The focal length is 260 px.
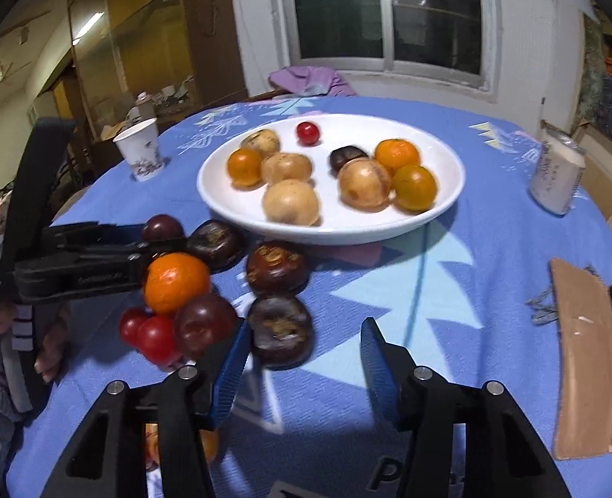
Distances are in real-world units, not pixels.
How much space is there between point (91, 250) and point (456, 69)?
5.171 ft

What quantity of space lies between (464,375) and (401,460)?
0.058 m

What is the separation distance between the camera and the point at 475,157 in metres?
0.289

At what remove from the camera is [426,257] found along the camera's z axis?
17.6 cm

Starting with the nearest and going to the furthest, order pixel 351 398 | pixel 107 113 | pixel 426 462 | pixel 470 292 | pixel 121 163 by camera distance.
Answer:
1. pixel 426 462
2. pixel 351 398
3. pixel 470 292
4. pixel 121 163
5. pixel 107 113

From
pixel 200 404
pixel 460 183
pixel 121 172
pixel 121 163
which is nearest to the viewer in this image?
pixel 200 404

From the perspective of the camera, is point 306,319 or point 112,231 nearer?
point 306,319

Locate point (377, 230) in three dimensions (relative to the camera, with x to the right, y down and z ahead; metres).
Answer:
(0.042, -0.011, 0.146)

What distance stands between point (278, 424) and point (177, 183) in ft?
1.005

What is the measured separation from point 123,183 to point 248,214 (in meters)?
0.294

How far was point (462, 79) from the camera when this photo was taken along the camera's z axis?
96.0cm

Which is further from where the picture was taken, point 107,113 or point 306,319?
point 107,113

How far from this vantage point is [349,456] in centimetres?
9.2

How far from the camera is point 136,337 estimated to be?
0.128 metres

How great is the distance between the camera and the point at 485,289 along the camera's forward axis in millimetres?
147

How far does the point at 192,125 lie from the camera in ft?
1.702

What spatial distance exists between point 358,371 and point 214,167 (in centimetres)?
22.9

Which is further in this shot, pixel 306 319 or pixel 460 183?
pixel 460 183

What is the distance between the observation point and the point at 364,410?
0.355 feet

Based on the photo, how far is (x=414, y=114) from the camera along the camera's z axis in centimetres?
41.4

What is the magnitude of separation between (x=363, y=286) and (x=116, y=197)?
37.2 cm

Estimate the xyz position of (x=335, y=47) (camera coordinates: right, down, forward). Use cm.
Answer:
(16.7, -114.3, 112.5)

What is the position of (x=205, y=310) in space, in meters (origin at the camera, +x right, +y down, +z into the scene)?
(-0.050, 0.030, 0.119)
